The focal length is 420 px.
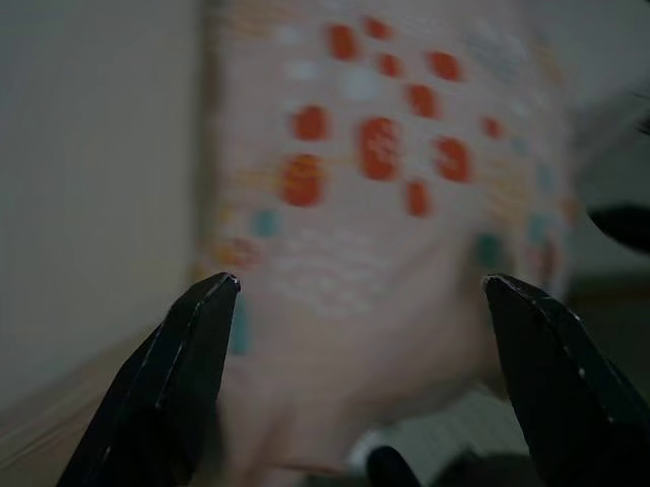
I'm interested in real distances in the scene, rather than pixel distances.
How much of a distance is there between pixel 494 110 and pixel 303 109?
16.5cm

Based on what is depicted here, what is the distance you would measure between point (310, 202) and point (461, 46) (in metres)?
0.208

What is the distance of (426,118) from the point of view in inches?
12.06

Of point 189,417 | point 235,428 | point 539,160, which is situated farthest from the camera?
point 539,160

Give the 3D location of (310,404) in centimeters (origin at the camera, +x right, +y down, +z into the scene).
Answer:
(-1.0, 9.6, 24.6)

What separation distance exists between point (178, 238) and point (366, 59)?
0.204 meters

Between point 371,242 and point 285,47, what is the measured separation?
0.531ft

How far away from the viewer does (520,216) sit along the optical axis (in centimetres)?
34.1

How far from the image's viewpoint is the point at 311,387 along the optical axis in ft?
0.803

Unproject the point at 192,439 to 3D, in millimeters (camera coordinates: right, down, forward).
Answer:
(-25, 37, 79)

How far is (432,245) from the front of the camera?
0.288 metres

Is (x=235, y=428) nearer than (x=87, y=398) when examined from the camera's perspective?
Yes

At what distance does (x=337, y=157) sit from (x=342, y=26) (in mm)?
119

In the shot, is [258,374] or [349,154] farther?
[349,154]

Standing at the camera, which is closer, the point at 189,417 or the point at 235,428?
the point at 189,417

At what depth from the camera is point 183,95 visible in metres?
0.416

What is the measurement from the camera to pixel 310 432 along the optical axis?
0.251 meters

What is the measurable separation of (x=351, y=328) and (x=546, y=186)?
24.2 cm

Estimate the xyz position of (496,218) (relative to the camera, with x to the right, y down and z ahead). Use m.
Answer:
(0.131, -0.018, 0.322)

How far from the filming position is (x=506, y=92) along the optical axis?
1.180 feet

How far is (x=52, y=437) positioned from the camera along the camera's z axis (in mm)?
322

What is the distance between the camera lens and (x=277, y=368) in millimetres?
243

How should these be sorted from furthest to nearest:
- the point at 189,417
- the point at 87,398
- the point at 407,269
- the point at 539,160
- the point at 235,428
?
1. the point at 539,160
2. the point at 87,398
3. the point at 407,269
4. the point at 235,428
5. the point at 189,417
